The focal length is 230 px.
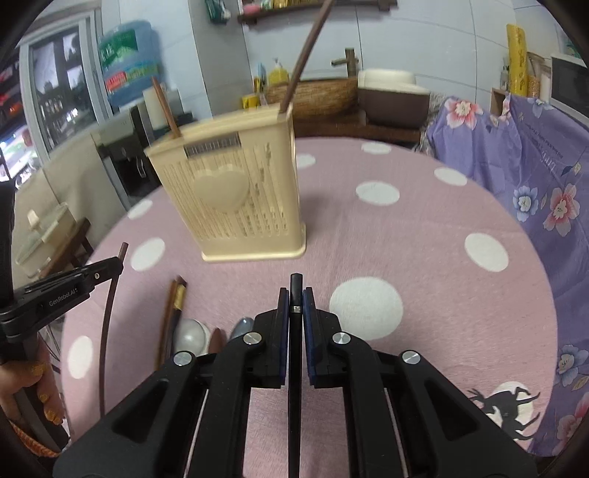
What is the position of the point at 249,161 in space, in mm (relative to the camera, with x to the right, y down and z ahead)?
(-39, -64, 182)

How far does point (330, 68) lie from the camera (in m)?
0.874

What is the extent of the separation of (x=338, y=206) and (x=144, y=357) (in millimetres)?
320

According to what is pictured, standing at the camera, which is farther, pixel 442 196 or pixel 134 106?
pixel 134 106

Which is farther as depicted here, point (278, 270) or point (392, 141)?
point (392, 141)

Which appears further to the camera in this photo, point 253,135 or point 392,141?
point 392,141

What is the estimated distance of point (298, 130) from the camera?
705 mm

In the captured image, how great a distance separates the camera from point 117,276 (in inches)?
6.74

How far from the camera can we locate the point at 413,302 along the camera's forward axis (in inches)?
7.61

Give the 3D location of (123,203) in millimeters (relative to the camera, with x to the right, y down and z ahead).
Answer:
(-891, -174, 916)

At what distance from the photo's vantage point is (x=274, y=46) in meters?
0.856

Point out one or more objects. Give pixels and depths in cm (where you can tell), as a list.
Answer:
- purple flowered cloth [534, 166]
- black chopstick [295, 284]: 13.0 cm

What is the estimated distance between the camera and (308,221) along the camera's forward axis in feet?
1.008

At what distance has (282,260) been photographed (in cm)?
26.1

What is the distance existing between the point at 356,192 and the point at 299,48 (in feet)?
3.284

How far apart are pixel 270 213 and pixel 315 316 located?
14.8 cm

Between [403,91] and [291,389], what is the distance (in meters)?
0.698

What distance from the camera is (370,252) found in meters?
0.250
